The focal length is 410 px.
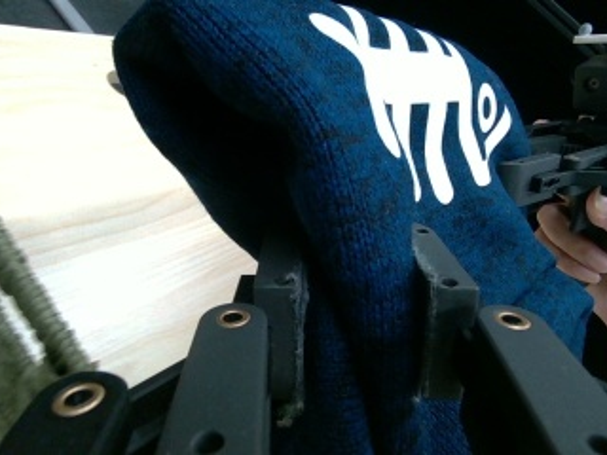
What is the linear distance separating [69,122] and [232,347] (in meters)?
0.377

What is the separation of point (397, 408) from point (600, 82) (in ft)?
0.876

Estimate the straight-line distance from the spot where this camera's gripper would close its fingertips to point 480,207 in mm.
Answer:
71

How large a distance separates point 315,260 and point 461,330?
1.26 inches

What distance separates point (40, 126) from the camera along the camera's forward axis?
345 millimetres

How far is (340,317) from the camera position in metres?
0.084

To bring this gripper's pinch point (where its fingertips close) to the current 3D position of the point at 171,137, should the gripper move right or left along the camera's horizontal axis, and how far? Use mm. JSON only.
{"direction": "left", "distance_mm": 41}

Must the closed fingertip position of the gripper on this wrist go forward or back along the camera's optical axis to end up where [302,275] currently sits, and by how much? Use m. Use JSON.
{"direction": "back", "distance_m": 0.031}

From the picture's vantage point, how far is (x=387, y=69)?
0.110m

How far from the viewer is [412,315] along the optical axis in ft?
0.267

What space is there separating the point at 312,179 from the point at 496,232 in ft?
0.365

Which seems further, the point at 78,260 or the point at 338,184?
the point at 78,260

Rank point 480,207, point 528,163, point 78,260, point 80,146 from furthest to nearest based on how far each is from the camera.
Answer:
1. point 80,146
2. point 78,260
3. point 528,163
4. point 480,207

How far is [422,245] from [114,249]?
0.279m

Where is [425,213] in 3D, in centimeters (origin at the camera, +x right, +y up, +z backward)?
(3.9, 0.5, -13.1)

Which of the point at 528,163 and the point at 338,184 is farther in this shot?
the point at 528,163

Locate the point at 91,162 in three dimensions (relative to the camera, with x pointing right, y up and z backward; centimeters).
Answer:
(-17.9, 5.5, -35.1)

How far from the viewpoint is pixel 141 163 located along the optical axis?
382 mm

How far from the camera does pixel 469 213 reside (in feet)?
0.492

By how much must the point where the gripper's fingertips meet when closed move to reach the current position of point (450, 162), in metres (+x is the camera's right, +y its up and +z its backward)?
(0.040, 0.031, -0.031)

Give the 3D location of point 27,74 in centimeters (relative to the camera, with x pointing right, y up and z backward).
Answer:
(-24.9, 13.8, -37.3)

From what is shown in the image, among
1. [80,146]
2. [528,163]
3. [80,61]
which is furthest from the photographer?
[80,61]

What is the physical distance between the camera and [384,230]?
80 millimetres

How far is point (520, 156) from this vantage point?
213mm

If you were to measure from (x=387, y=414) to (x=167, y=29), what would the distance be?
3.39 inches

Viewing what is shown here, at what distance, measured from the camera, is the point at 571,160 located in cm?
20.9

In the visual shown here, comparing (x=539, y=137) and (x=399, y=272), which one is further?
(x=539, y=137)
